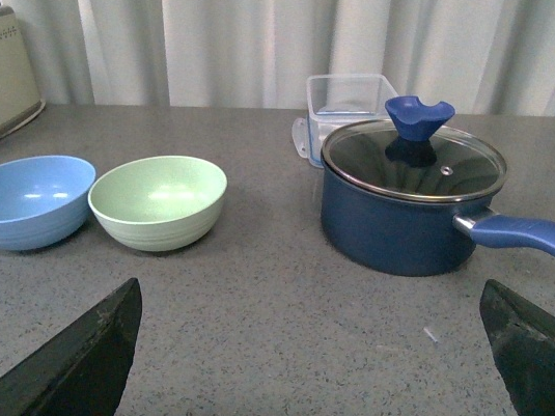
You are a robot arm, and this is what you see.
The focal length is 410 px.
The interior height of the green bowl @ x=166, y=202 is 5.3 cm.
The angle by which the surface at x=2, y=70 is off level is 90°.
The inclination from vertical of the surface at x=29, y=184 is 33°.
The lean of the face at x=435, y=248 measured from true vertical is 7°.
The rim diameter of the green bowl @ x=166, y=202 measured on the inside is 12.9 cm.
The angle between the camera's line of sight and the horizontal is 33°.
